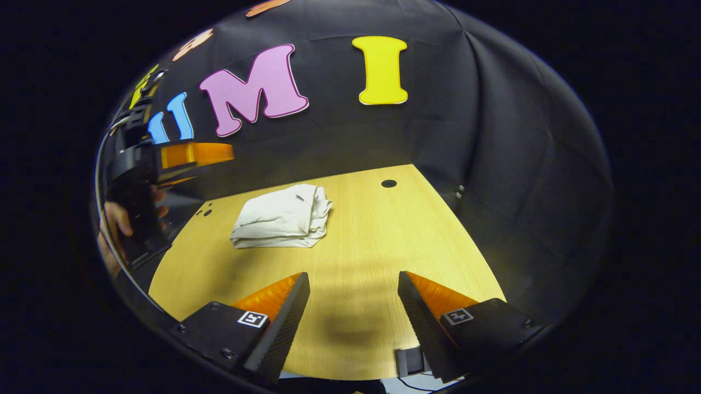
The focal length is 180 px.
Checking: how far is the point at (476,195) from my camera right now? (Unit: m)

Its depth is about 0.580 m.

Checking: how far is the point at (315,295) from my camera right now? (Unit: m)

Its depth is about 0.302 m.

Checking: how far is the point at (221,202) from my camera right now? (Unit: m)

Its depth is about 0.710 m.

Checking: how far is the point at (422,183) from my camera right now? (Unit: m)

Its depth is about 0.576 m.

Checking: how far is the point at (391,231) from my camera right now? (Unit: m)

Its depth is about 0.425 m.

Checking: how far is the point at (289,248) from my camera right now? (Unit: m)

Its depth is about 0.428 m.

